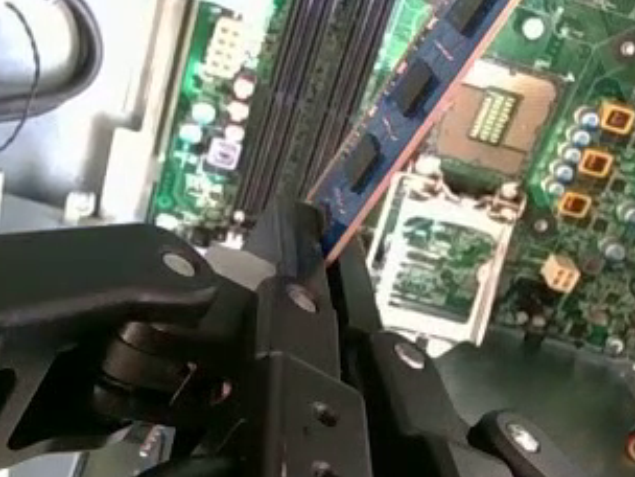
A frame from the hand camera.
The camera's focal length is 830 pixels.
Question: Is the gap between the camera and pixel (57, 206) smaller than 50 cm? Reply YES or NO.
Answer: YES.

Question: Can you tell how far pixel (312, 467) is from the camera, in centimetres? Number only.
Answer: 8.2

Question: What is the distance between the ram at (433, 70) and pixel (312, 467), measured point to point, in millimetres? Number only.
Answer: 82

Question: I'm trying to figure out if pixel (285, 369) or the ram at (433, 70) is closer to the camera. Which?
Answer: pixel (285, 369)

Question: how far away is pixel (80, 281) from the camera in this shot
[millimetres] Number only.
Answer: 95

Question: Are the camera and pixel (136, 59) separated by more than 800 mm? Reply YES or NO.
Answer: NO.

